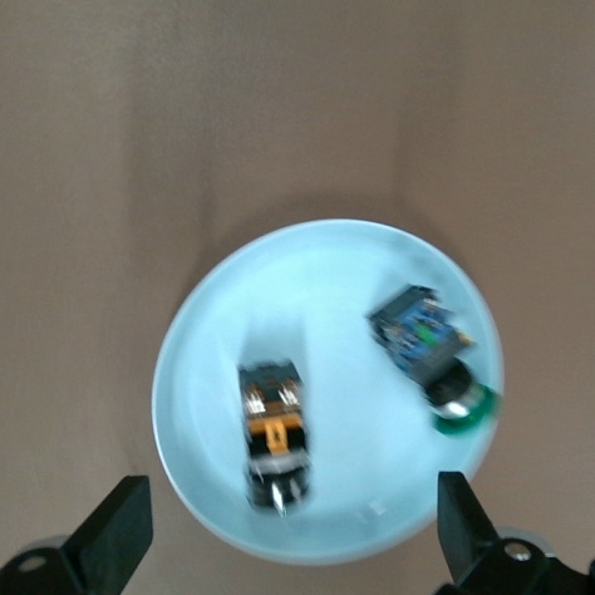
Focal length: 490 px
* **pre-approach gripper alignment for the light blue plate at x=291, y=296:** left 0 in, up 2 in
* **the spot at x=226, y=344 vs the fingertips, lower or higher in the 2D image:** higher
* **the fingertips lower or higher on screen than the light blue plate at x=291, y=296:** lower
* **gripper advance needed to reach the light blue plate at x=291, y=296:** 4 in
